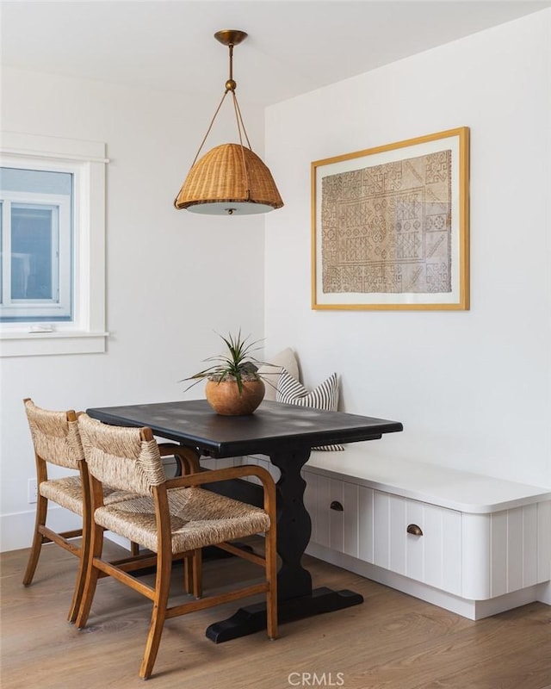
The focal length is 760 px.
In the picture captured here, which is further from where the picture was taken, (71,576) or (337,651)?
(71,576)

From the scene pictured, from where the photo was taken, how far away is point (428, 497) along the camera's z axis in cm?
307

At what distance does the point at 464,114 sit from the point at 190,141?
1690mm

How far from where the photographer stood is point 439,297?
143 inches

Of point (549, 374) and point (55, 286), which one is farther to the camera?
point (55, 286)

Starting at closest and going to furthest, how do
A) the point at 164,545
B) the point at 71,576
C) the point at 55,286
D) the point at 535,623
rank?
1. the point at 164,545
2. the point at 535,623
3. the point at 71,576
4. the point at 55,286

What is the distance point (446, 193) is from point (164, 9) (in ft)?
4.94

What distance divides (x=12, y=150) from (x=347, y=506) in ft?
7.98

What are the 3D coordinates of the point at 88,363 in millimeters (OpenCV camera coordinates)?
(-1024, 106, 4156)

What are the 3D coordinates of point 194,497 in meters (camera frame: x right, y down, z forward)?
(-0.33, 0.62, 3.07)

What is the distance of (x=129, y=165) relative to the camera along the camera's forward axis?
428 cm

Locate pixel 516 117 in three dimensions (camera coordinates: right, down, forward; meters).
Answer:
(1.04, -0.98, 3.28)

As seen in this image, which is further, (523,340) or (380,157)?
(380,157)

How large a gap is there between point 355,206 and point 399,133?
0.46 m

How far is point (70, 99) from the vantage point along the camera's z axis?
4.06 metres

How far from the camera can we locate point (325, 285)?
14.3 feet

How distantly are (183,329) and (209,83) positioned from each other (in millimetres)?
1403

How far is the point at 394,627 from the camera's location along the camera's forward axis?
2908mm

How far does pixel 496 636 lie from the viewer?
112 inches

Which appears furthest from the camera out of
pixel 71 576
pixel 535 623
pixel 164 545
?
pixel 71 576

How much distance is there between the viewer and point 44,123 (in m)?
3.98

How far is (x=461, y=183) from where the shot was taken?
3.51 metres

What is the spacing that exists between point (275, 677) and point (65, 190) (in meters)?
2.80
